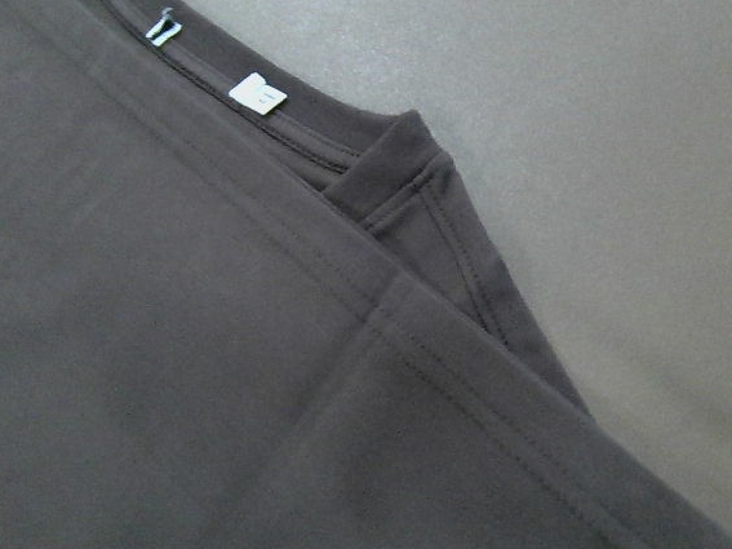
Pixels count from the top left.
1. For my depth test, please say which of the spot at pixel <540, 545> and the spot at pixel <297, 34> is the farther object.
spot at pixel <297, 34>
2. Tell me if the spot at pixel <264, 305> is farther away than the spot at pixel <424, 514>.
yes
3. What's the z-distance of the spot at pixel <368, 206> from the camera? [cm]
20.1
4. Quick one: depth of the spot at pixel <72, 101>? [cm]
24.2
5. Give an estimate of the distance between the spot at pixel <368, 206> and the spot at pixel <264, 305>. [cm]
4.8
